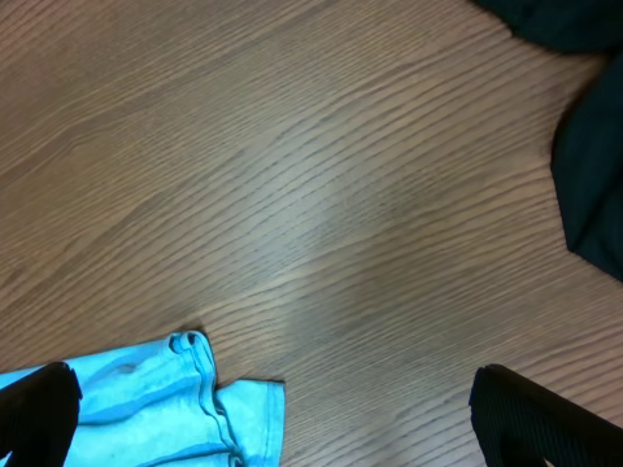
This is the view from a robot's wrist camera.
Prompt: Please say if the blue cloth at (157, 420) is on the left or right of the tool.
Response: Left.

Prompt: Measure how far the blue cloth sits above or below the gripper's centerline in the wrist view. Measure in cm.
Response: 26.6 cm down.

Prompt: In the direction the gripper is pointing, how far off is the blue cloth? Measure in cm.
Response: 22.2 cm.

